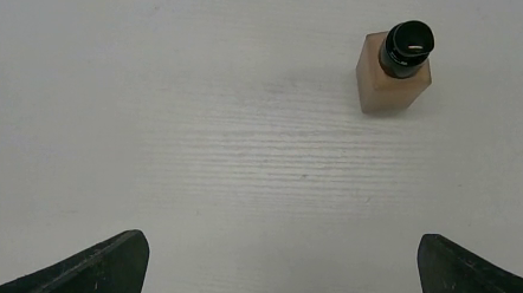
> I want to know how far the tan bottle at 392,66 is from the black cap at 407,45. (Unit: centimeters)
1.7 cm
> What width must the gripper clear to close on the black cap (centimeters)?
2.2 cm
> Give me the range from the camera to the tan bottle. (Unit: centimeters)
22.6 cm
